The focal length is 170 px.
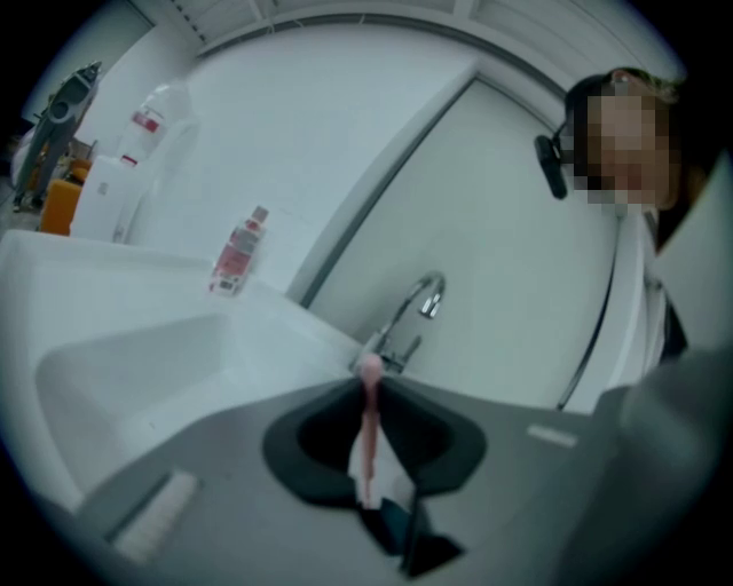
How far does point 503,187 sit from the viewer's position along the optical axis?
54.0cm

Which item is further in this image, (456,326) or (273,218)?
(456,326)

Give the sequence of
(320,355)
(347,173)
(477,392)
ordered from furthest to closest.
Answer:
(477,392)
(347,173)
(320,355)

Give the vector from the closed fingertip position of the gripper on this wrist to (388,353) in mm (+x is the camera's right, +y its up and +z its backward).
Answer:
(38, -77, -247)

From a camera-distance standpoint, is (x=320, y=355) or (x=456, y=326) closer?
(x=320, y=355)

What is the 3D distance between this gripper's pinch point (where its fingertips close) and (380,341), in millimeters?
239

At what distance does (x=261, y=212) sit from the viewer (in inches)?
12.60

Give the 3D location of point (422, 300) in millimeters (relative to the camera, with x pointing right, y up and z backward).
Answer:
(173, -25, -535)

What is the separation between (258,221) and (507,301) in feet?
2.645

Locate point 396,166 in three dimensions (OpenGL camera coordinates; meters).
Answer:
(0.106, 0.458, -0.539)

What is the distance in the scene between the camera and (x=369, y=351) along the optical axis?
1.123ft

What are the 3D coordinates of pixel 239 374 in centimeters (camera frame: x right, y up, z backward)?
(-25.4, -16.4, -27.9)

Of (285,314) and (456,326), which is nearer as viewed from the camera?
(285,314)

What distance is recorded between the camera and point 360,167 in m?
0.406

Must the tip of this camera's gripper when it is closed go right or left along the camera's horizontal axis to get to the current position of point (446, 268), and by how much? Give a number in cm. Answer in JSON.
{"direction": "right", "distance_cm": 25.2}

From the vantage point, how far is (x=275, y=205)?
0.414 meters

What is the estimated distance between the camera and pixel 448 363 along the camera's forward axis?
538 mm

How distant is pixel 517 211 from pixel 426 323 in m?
0.607

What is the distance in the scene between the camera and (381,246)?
21.37 inches

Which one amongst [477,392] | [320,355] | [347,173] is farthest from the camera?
[477,392]

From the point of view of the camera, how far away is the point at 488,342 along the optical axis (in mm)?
538

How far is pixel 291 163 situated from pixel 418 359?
731 millimetres

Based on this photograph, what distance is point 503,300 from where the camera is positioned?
53.8 centimetres

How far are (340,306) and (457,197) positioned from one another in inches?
22.43

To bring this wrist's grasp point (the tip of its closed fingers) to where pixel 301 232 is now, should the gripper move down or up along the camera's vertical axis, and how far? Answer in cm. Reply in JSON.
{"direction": "up", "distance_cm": 20.6}

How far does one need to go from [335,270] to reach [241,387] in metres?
0.404

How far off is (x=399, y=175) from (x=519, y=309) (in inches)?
26.62
